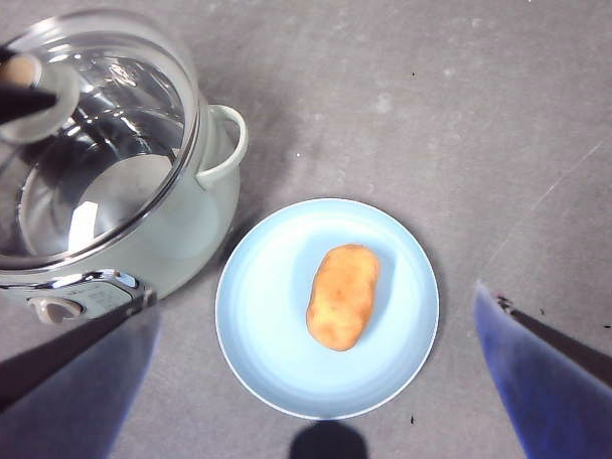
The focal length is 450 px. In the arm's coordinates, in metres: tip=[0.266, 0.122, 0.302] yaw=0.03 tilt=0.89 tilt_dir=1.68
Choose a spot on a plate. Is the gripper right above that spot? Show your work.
Plate: pixel (264, 309)
Going straight down, the gripper lands at: (349, 411)
Error right in the image ≈ -0.078 m
Error up in the image ≈ 0.089 m
Image right, in the arm's axes = (cos(yaw), sin(yaw)) = (cos(0.03), sin(0.03)) = (1.000, 0.030)
Image up, in the arm's axes = (-sin(yaw), cos(yaw)) = (-0.030, 1.000)
Move = error right × image right + error up × image up = -0.078 × (1.000, 0.030) + 0.089 × (-0.030, 1.000) = (-0.081, 0.087) m
Goal = tip + move = (0.266, 0.122) + (-0.081, 0.087) = (0.185, 0.209) m
Length of the move = √((-0.081)² + 0.087²) = 0.119 m
Lined up (within 0.02 m)? 0.119 ≥ 0.02, so no
